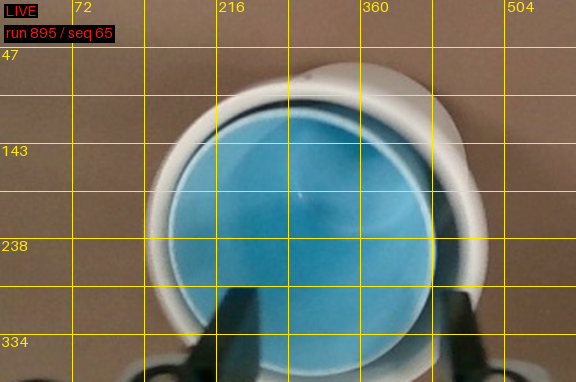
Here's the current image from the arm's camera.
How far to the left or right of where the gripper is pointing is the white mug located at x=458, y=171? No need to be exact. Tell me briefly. 3 cm right, more or less.
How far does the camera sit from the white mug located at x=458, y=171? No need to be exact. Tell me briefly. Estimated at 18 cm.
